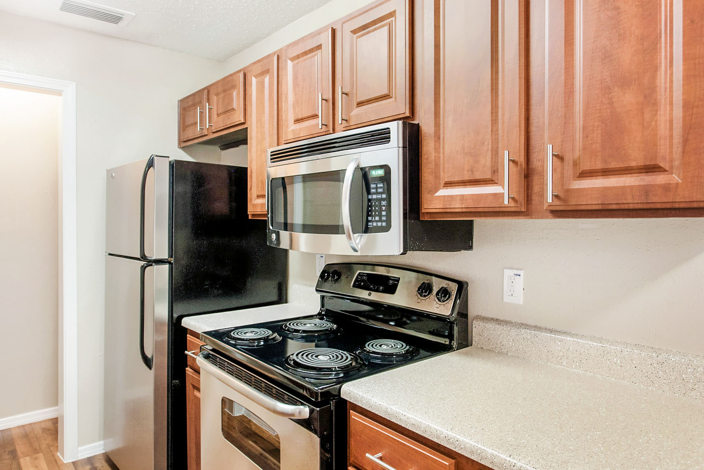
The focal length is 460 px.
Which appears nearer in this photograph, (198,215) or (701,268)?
(701,268)

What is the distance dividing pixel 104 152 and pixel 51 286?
1139mm

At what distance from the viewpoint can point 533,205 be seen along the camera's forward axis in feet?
3.95

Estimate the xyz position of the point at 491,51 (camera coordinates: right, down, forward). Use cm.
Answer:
(38, -51, 127)

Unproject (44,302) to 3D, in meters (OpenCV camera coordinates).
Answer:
(-2.10, 0.46, 3.10)

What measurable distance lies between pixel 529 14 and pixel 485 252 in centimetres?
81

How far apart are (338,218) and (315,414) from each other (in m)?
0.67

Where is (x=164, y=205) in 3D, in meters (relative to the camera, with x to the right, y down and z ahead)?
(-0.86, -0.14, 2.10)

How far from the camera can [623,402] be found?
47.1 inches

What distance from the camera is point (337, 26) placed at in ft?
5.68

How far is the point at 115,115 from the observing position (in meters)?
2.71

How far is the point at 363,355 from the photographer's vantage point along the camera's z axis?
5.15 feet

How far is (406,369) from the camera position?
1.44 meters

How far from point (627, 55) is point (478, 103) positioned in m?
0.37

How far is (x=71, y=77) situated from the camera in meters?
2.56

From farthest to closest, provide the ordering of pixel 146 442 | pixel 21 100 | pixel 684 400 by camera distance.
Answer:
1. pixel 21 100
2. pixel 146 442
3. pixel 684 400

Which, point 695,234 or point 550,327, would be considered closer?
point 695,234

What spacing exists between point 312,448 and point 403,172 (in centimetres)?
85

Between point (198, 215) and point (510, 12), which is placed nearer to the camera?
point (510, 12)

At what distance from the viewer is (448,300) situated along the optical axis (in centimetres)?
169

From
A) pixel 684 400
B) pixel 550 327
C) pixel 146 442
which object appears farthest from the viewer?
pixel 146 442

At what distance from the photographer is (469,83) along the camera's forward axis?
4.36 ft

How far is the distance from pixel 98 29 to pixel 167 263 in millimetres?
1514
